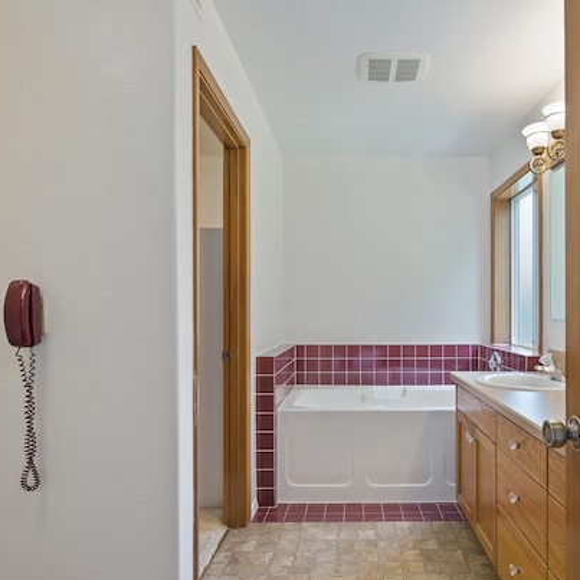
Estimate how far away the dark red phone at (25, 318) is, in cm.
140.0
